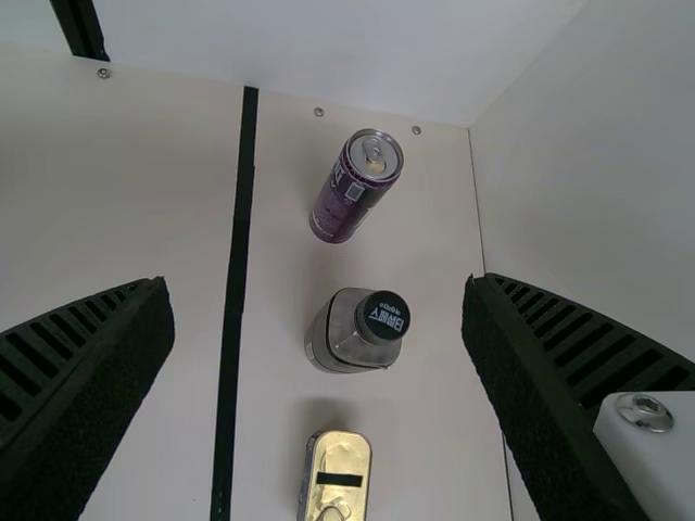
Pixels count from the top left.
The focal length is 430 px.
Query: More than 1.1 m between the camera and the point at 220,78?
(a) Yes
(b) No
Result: b
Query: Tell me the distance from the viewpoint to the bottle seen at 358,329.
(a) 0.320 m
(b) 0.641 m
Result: a
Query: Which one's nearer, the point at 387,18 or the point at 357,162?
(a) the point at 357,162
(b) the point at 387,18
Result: a
